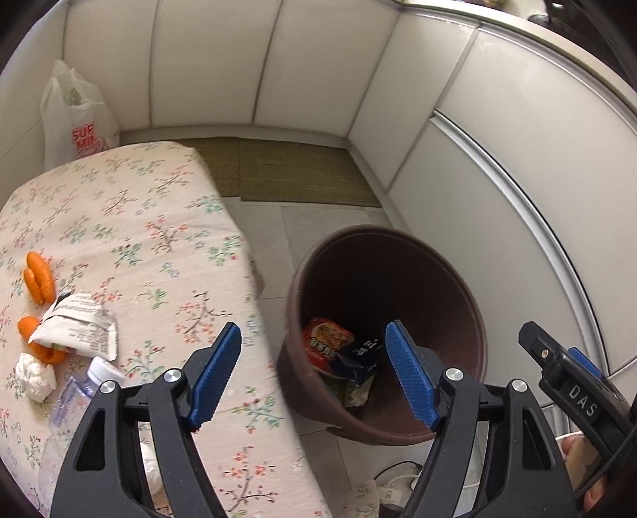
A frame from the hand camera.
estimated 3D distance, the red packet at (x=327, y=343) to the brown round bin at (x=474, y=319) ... 23.8 centimeters
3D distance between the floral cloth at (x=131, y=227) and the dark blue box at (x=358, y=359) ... 38.8 centimeters
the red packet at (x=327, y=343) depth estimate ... 39.8 centimeters
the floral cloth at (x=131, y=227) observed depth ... 23.9 centimeters
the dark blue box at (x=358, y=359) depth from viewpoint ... 38.2 centimeters
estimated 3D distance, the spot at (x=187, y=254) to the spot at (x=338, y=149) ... 96.8 centimeters
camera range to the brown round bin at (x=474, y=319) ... 27.3 centimeters
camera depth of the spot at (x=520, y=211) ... 33.9 centimeters
